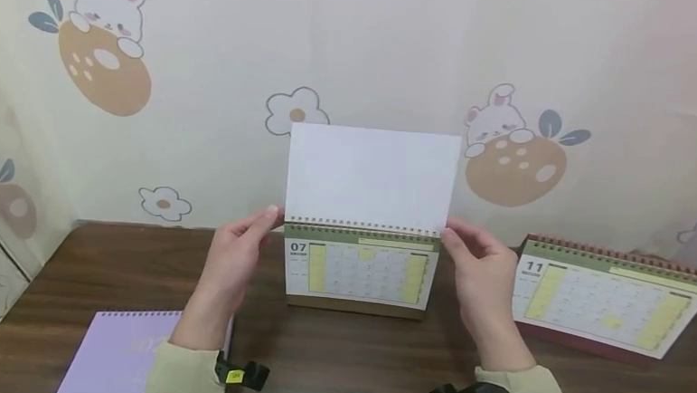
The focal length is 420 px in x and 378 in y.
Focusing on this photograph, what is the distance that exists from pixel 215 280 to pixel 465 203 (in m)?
0.415

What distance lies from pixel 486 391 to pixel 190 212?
20.38 inches

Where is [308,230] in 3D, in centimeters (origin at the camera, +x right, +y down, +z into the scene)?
(-4.9, 4.7, 51.6)

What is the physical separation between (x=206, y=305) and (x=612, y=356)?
503 millimetres

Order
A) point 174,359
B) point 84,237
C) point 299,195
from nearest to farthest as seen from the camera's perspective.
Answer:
1. point 174,359
2. point 299,195
3. point 84,237

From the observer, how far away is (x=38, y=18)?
49.5 centimetres

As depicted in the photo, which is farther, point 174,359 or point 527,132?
point 527,132

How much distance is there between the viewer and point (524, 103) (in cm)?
54.9

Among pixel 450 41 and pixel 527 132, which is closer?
pixel 450 41

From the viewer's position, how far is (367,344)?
0.556m

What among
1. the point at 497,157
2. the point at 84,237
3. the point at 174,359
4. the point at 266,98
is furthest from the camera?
the point at 84,237

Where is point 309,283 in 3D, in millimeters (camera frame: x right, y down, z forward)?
(-53, 131, 563)

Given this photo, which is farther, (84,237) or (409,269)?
(84,237)

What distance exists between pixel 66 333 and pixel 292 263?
32.3cm

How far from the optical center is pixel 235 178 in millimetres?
629

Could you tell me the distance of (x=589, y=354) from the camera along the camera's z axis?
1.819 ft

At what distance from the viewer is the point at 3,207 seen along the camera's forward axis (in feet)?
1.759

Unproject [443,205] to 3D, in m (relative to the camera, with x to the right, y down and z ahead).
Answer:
(0.106, 0.011, 0.484)

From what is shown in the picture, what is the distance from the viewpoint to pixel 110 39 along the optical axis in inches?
18.84

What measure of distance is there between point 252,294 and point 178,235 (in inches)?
7.28

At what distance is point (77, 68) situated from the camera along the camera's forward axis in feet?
1.726

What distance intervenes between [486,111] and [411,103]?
3.86 inches

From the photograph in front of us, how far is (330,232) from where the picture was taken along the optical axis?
1.693 feet
